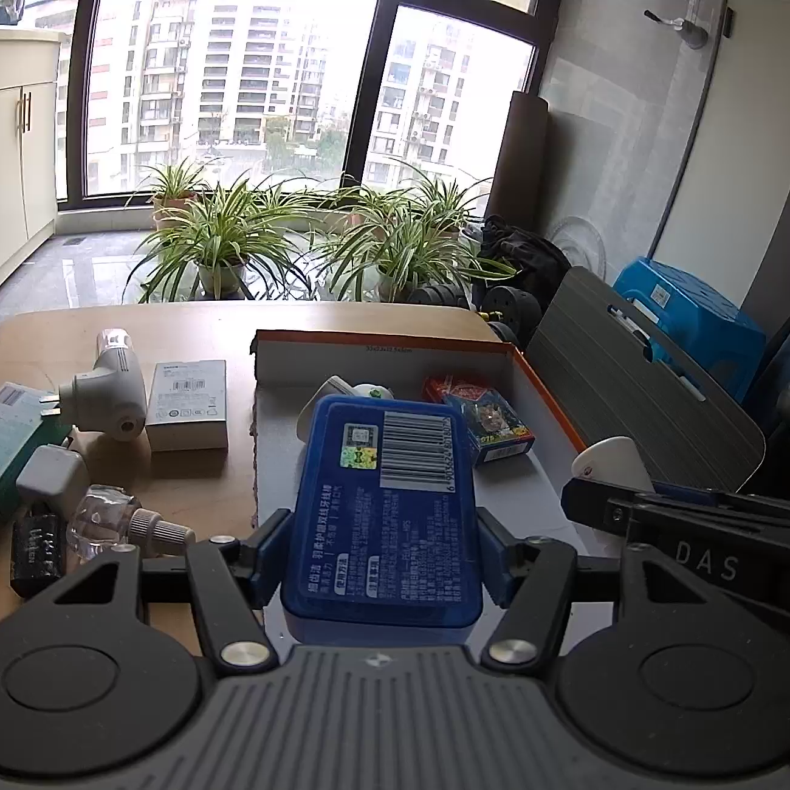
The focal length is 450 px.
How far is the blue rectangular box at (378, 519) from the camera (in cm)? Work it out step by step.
Actual size ≈ 5.4 cm
Edge pixels: (293, 519), (476, 519)
Apparent size = 476 − 293 = 183 px
Depth = focal length × actual size ÷ apparent size = 450 × 5.4 ÷ 183 = 13.3 cm
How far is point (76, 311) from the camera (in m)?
0.40
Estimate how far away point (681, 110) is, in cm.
90.1
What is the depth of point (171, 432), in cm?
28.0
